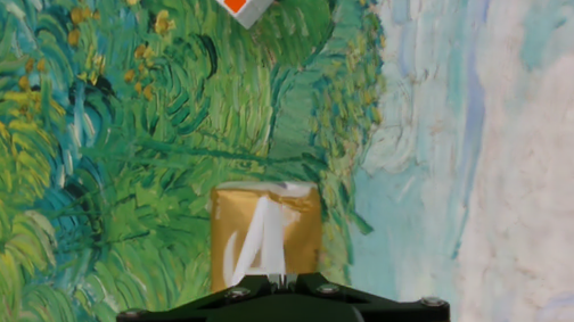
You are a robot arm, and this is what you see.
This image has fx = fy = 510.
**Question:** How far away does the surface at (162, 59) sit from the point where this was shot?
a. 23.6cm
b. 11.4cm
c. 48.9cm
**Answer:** c

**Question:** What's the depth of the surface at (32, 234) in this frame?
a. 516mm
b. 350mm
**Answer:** a

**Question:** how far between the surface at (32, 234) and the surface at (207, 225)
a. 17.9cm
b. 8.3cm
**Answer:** a

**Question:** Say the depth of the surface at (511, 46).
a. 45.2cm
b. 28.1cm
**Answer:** a

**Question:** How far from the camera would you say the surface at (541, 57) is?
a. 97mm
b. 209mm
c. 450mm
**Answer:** c

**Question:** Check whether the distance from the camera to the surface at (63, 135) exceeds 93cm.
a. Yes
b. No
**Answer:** b

